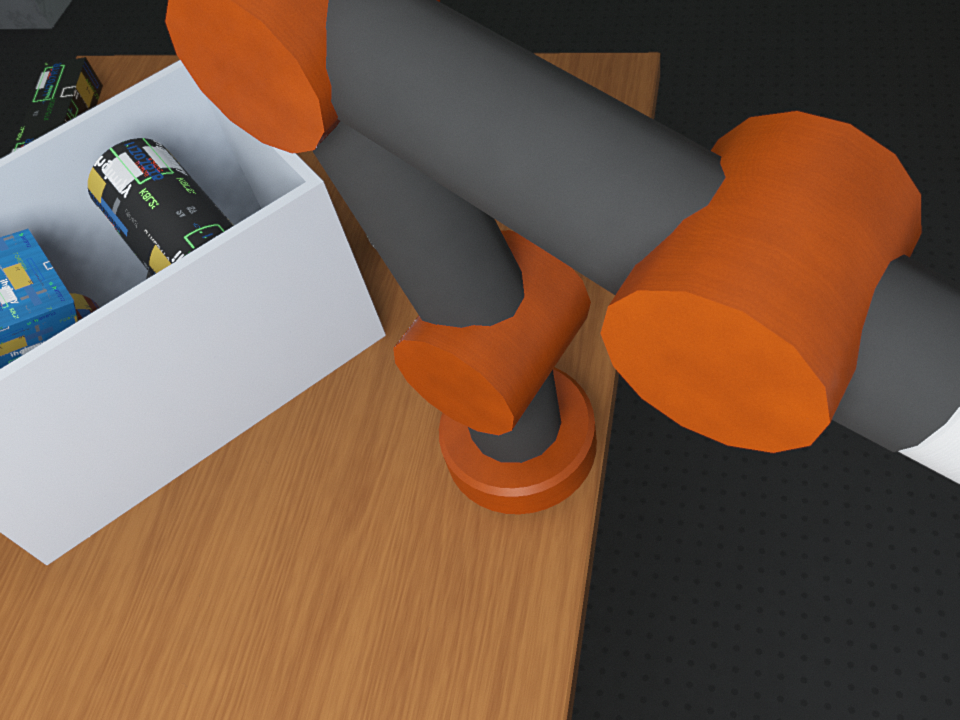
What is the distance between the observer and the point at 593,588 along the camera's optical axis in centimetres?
123.7

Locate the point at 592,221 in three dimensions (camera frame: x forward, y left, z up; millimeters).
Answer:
(323, -40, 49)

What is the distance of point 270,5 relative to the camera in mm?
353

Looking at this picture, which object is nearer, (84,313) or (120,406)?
(120,406)

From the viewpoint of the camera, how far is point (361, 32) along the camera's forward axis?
0.358 metres

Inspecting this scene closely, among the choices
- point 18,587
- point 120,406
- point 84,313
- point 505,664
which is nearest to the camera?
point 505,664

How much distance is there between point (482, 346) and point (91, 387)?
0.268 meters

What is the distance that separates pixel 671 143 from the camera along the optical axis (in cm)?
32.3

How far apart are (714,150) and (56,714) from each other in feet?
1.772

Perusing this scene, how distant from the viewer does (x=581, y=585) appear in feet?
1.928

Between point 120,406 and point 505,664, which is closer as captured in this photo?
point 505,664

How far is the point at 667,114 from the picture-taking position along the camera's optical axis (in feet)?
5.732

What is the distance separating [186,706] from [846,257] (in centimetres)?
49.3

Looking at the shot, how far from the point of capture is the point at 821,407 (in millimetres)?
288

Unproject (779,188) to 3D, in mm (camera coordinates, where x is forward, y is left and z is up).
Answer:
(299, -98, 56)

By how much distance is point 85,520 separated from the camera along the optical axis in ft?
2.145

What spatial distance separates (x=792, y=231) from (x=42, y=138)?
1.901 ft

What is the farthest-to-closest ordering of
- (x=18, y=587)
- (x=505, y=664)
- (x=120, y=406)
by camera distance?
(x=18, y=587), (x=120, y=406), (x=505, y=664)

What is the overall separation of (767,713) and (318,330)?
0.786 m

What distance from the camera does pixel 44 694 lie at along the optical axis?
60.2 centimetres

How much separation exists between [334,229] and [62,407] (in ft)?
0.688

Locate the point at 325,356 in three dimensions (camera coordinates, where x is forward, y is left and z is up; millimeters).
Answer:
(702, 119, 3)
